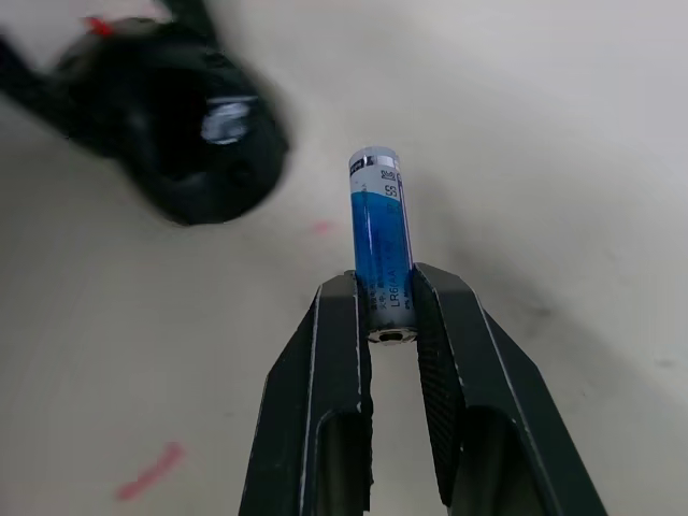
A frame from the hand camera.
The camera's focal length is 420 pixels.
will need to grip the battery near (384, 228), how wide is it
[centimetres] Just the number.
1.3
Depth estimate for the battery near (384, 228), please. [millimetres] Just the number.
97
